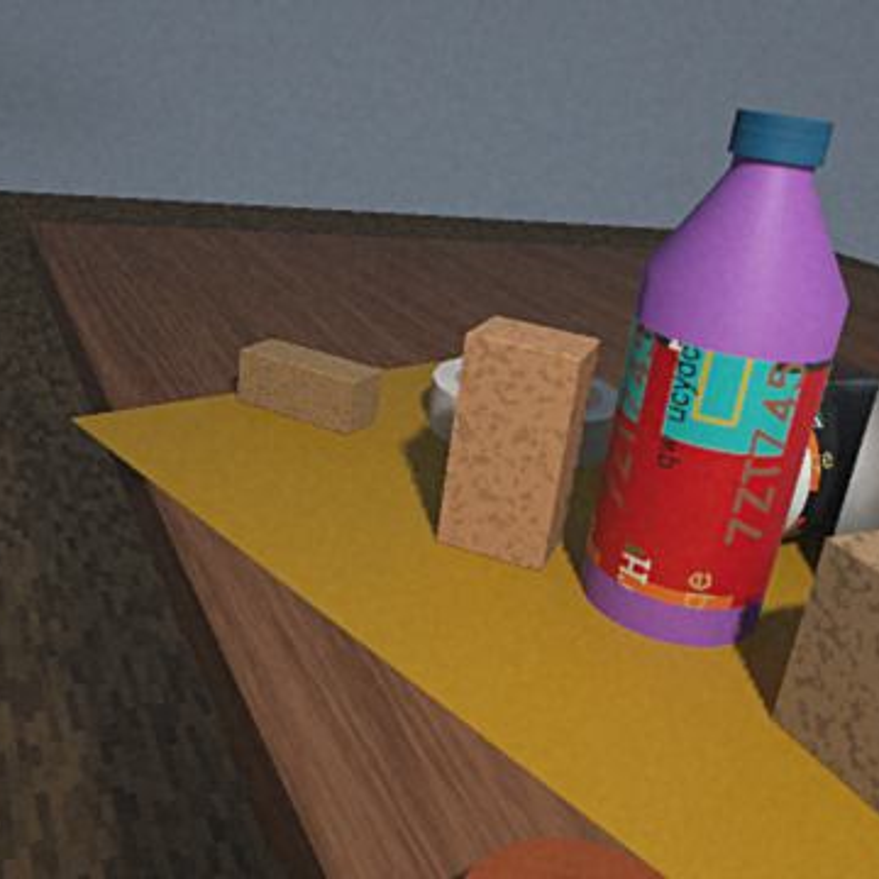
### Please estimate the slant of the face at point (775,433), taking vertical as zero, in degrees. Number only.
0

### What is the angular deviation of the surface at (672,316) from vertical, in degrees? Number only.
0

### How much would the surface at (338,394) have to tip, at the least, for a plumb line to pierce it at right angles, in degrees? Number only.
90

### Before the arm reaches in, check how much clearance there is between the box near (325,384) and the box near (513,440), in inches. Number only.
3

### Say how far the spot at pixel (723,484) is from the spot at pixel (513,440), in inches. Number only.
3

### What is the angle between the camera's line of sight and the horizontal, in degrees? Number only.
22

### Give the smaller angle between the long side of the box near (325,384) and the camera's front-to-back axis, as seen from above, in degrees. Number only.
66

